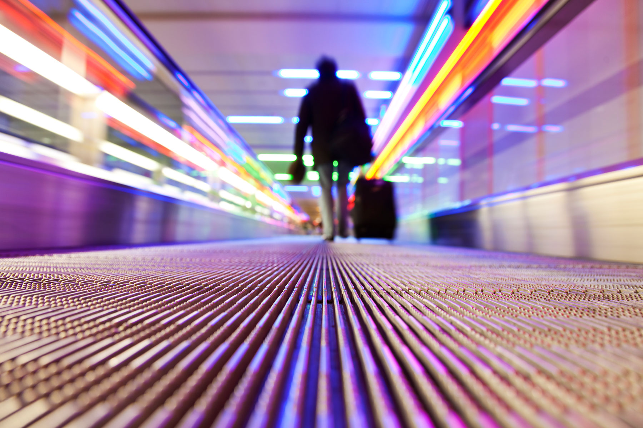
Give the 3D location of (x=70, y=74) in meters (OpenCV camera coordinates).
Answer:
(-2.02, -1.12, 2.47)

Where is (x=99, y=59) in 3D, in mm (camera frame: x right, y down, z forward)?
(-1936, -1355, 2686)

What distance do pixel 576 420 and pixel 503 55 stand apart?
304 centimetres

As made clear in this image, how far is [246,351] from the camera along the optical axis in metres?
0.38

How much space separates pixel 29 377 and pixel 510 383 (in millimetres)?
470

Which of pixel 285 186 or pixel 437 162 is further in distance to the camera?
pixel 285 186

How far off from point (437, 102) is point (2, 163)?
4.30 metres

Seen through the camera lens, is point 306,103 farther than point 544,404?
Yes

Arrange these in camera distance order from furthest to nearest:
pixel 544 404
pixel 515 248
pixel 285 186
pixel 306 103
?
pixel 285 186
pixel 306 103
pixel 515 248
pixel 544 404

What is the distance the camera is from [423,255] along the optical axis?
6.70 ft

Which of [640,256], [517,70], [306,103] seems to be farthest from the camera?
[306,103]

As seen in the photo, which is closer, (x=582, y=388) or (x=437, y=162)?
(x=582, y=388)

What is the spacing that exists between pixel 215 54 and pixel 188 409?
8.51 metres

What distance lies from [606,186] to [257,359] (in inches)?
90.3

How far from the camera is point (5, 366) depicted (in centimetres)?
33

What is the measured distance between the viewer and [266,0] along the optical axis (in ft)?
19.2

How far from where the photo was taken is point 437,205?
5.14m

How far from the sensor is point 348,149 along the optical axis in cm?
385

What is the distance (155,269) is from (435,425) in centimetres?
114

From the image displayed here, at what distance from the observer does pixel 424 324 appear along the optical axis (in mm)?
505

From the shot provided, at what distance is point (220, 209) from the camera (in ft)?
17.0

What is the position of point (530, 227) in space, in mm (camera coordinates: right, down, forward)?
(1659, 106, 2439)

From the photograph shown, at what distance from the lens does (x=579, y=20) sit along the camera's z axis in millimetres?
2389
